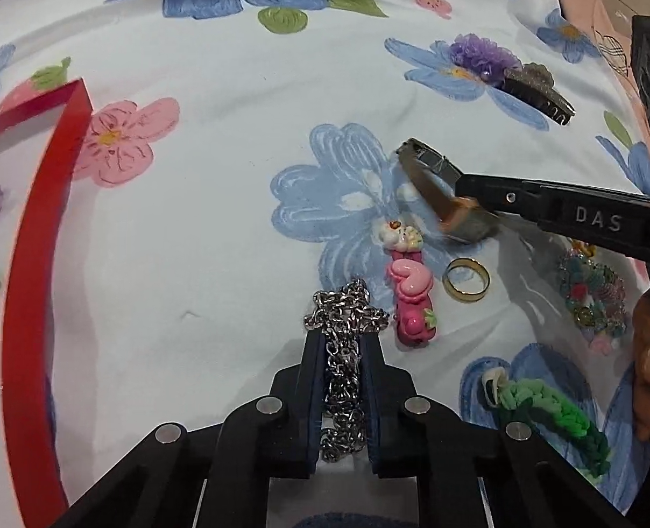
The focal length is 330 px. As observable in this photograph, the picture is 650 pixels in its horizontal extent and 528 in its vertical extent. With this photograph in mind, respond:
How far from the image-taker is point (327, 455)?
0.099 metres

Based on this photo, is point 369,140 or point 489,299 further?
point 369,140

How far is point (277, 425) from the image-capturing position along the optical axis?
0.072 meters

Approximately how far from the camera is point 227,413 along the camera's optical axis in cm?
10.5

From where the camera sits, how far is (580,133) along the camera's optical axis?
0.933ft

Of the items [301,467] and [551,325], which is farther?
[551,325]

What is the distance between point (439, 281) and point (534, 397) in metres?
0.069

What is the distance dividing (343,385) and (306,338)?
2.1 cm

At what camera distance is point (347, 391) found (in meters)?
0.110

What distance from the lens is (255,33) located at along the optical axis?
22.6cm

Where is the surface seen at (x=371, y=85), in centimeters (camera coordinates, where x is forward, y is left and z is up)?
(21.1, -3.2, 12.7)

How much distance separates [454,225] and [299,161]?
8.6 centimetres

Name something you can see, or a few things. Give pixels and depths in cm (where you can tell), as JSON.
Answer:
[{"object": "beaded bracelet", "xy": [593, 297]}, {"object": "green braided band", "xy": [556, 413]}, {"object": "gold ring", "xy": [467, 279]}, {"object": "red-rimmed tray", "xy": [31, 248]}, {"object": "silver chain", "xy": [344, 318]}, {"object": "pink charm clip", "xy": [410, 291], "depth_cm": 13.4}]

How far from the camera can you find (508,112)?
0.229 m

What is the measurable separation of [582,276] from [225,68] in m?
0.276

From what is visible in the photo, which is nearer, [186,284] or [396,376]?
[396,376]

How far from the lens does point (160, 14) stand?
222 millimetres

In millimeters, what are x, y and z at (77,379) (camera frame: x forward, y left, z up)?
(98, 98, -46)
